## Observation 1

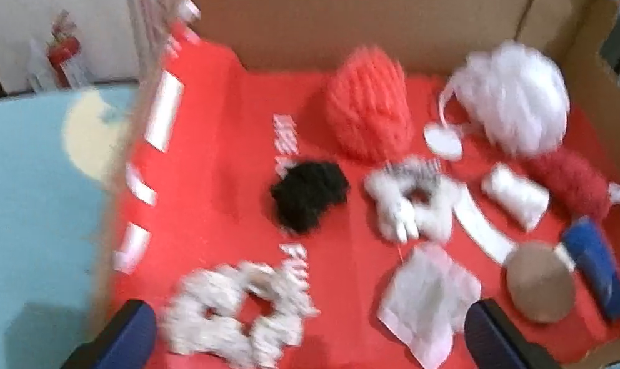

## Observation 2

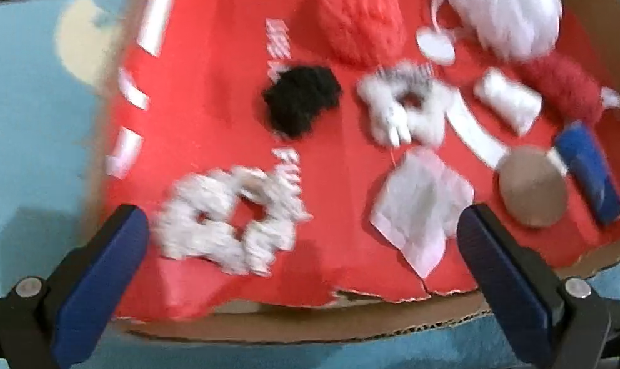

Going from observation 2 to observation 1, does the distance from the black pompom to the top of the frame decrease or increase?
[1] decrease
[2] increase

2

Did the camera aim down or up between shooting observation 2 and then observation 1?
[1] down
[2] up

2

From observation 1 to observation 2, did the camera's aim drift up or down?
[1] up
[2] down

2

